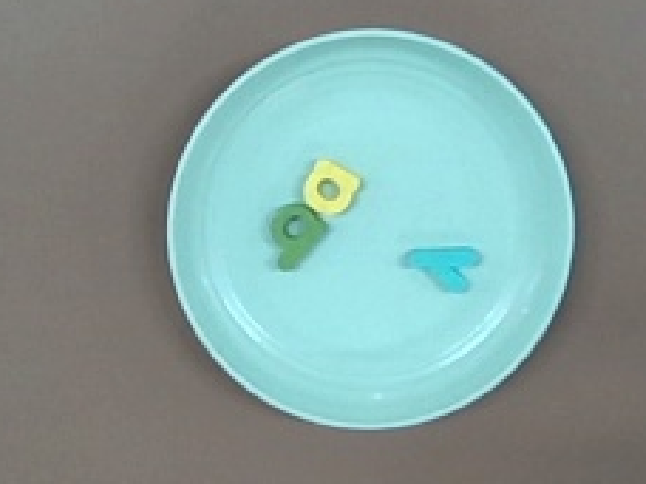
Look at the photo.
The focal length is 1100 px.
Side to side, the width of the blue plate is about 198 mm.
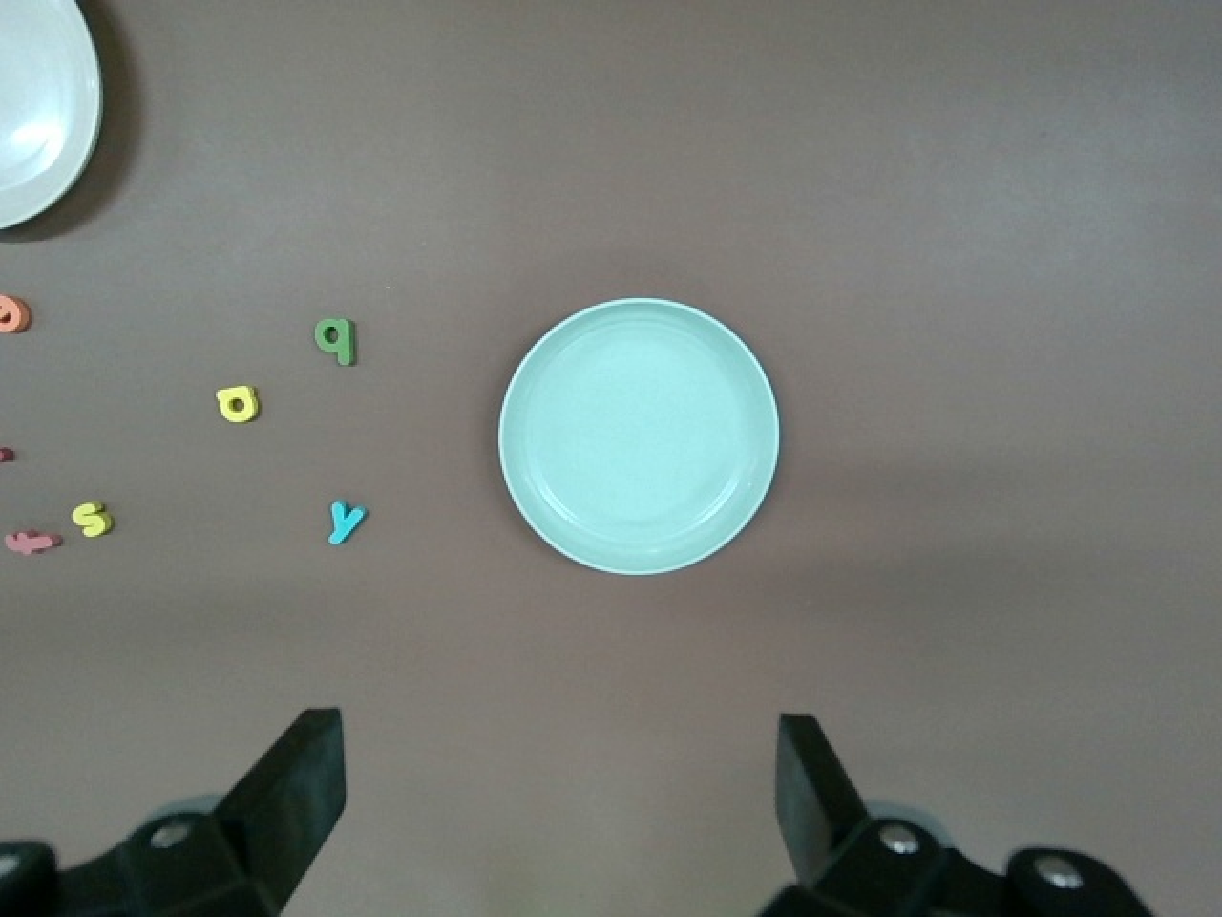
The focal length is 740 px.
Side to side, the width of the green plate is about 197 mm.
